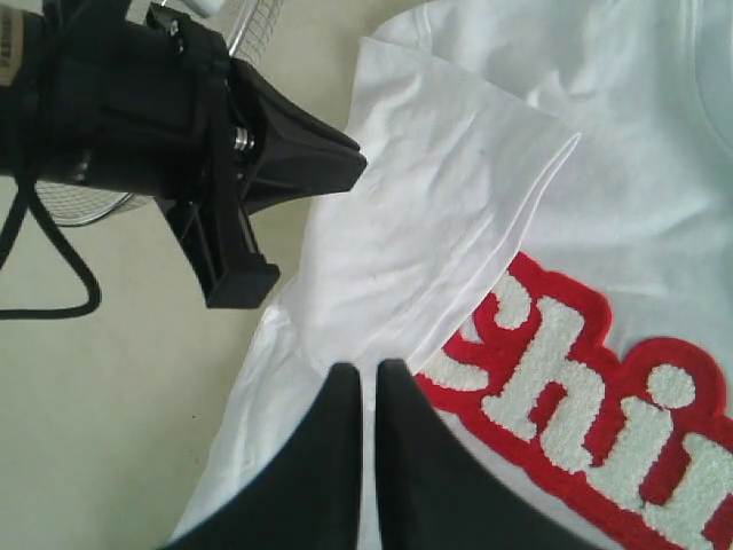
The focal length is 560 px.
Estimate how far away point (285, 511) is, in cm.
6.7
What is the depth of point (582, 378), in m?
0.249
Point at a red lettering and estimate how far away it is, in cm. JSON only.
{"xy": [573, 390], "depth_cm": 25.0}
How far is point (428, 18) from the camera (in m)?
0.323
